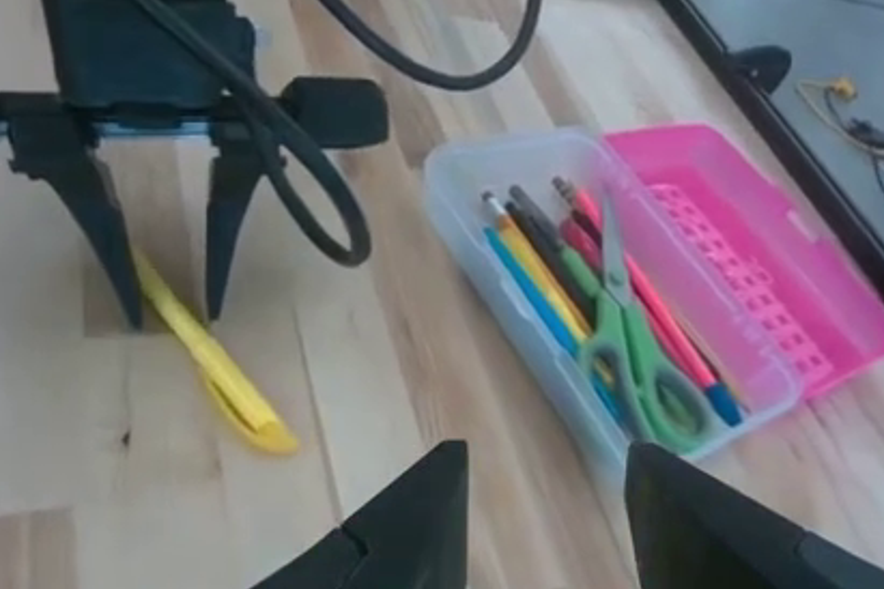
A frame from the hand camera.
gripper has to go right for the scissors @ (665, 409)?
Yep.
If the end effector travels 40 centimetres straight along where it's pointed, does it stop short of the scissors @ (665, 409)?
Nope.
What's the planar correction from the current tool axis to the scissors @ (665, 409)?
Right: 8.3 centimetres, down: 10.0 centimetres.
